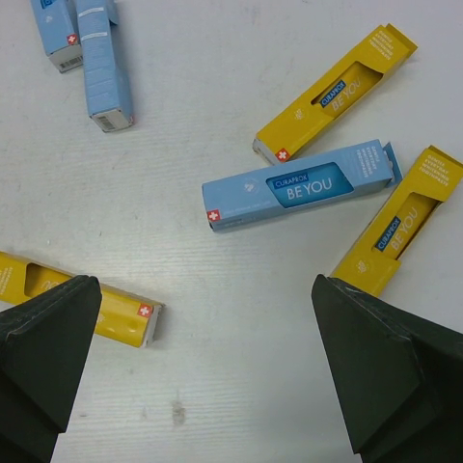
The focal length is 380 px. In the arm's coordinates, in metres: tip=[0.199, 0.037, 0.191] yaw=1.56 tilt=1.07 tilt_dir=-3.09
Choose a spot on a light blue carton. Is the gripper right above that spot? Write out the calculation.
Light blue carton: at (55, 14)
Where the gripper would land: (228, 293)
Offset right in the picture ≈ -0.175 m
Offset up in the picture ≈ 0.287 m
Picture right, in the arm's axes = (cos(yaw), sin(yaw)) = (cos(1.56), sin(1.56)) = (0.011, 1.000)
Picture up, in the arm's axes = (-sin(yaw), cos(yaw)) = (-1.000, 0.011)
Move = offset right × picture right + offset up × picture up = -0.175 × (0.011, 1.000) + 0.287 × (-1.000, 0.011) = (-0.289, -0.172) m
Target = tip + move = (0.199, 0.037) + (-0.289, -0.172) = (-0.090, -0.135) m
Distance to move = √((-0.289)² + (-0.172)²) = 0.336 m
Lined up (within 0.02 m)? 0.336 ≥ 0.02, so no
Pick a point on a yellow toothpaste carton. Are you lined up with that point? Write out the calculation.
Yellow toothpaste carton: at (385, 48)
Where the gripper would land: (228, 293)
Offset right in the picture ≈ 0.146 m
Offset up in the picture ≈ 0.215 m
Picture right, in the arm's axes = (cos(yaw), sin(yaw)) = (cos(1.56), sin(1.56)) = (0.011, 1.000)
Picture up, in the arm's axes = (-sin(yaw), cos(yaw)) = (-1.000, 0.011)
Move = offset right × picture right + offset up × picture up = 0.146 × (0.011, 1.000) + 0.215 × (-1.000, 0.011) = (-0.213, 0.148) m
Target = tip + move = (0.199, 0.037) + (-0.213, 0.148) = (-0.014, 0.185) m
Distance to move = √((-0.213)² + 0.148²) = 0.259 m
Lined up (within 0.02 m)? 0.259 ≥ 0.02, so no
